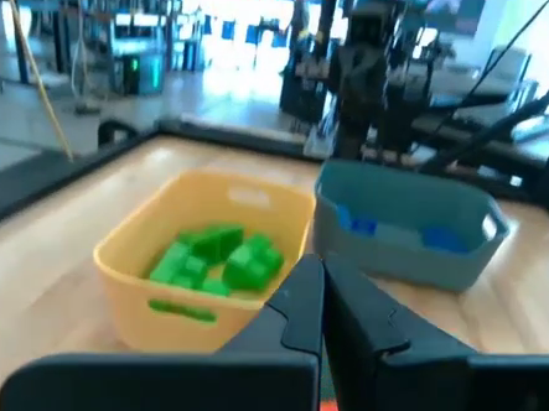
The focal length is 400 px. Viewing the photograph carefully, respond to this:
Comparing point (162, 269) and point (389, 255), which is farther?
point (389, 255)

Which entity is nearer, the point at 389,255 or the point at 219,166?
the point at 389,255

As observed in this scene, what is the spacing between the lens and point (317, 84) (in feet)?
1.839

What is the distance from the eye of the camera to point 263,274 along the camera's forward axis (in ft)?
1.233

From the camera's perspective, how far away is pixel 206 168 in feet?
2.163

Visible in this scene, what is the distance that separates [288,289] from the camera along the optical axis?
0.268 ft

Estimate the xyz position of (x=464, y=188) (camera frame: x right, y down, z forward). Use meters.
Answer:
(0.238, -0.021, 0.499)

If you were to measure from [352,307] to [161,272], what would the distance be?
0.292 metres

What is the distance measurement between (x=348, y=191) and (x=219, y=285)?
0.235 metres

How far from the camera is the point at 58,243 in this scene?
417mm

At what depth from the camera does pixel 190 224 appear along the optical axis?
42.0 centimetres

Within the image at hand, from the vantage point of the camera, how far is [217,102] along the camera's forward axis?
4868 mm

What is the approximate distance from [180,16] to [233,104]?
1305 millimetres

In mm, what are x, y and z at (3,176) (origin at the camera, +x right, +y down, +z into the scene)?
(-1639, -175, 2433)

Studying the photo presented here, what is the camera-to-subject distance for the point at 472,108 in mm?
1069

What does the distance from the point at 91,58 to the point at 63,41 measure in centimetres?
32.1

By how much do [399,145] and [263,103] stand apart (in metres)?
4.263

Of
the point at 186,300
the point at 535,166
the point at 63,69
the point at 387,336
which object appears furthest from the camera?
the point at 63,69

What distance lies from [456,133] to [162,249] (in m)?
0.731

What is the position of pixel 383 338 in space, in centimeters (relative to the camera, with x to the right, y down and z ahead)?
(1.7, 2.1, 6.2)

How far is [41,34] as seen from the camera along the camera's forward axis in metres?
4.574

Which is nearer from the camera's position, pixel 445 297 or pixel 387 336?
pixel 387 336

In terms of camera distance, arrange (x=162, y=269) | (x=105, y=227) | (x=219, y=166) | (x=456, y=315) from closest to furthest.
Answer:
(x=162, y=269), (x=456, y=315), (x=105, y=227), (x=219, y=166)
